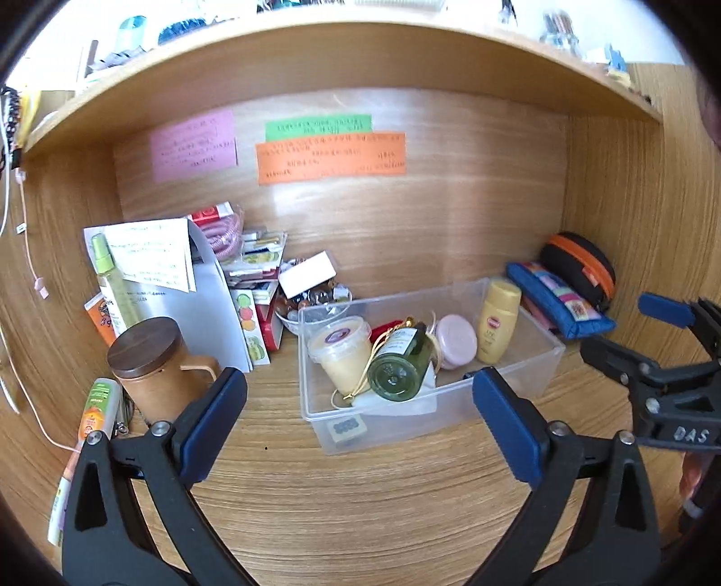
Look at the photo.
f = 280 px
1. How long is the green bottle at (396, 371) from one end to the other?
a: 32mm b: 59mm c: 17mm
b
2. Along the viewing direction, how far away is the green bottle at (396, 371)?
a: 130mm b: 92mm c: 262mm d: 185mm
d
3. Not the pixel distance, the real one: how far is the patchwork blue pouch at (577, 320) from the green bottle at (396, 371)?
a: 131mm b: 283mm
b
